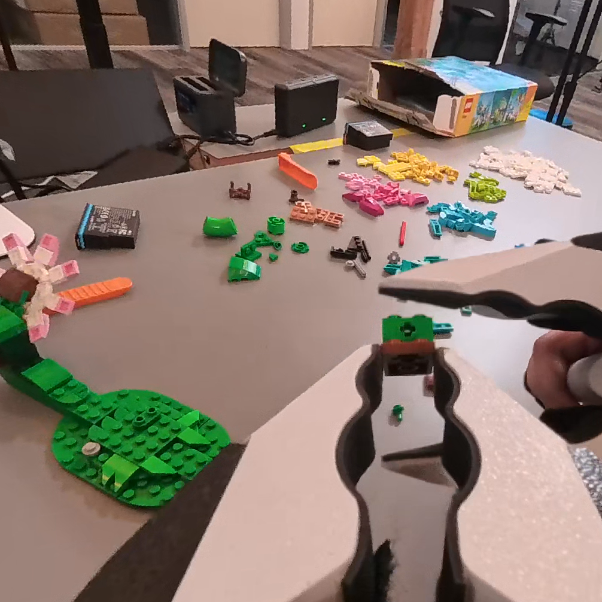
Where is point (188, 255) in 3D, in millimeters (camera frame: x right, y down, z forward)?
(-85, -30, 447)

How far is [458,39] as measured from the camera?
8.358ft

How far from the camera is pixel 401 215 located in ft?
1.802

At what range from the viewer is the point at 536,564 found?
59mm

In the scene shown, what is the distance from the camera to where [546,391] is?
0.201 meters

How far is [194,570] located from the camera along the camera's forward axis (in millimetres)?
69

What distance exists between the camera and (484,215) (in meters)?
0.550

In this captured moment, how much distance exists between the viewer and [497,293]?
0.144 meters

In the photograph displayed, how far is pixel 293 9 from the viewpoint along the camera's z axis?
470.2 cm

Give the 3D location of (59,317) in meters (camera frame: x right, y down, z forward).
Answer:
(-0.153, 0.018, 0.368)

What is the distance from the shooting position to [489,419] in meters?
0.094

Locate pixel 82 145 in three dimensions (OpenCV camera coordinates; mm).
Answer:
(-219, -153, 629)
